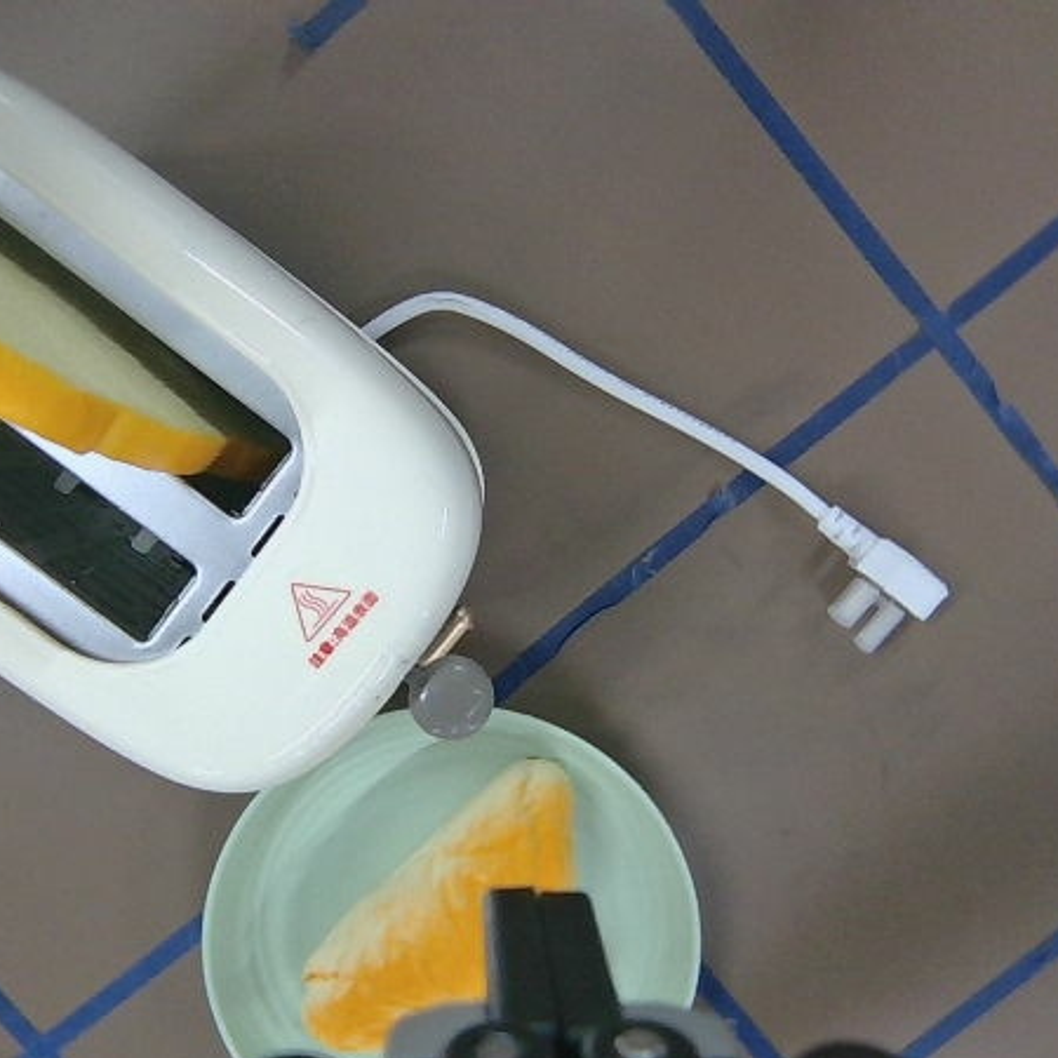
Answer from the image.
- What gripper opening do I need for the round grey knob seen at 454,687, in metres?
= 0.023
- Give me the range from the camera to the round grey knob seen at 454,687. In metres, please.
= 0.303
